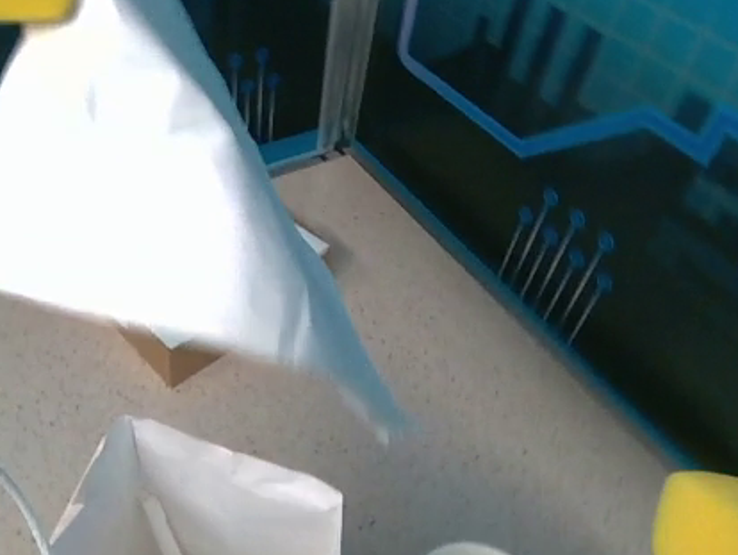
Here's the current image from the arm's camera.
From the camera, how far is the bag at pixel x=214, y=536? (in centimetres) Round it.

38cm.

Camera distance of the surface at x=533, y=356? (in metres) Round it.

0.75m.

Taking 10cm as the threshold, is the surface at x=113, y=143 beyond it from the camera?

Yes.

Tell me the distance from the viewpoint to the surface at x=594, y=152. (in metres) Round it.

0.67m.

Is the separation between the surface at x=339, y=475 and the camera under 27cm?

No.

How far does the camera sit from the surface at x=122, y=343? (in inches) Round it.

26in.

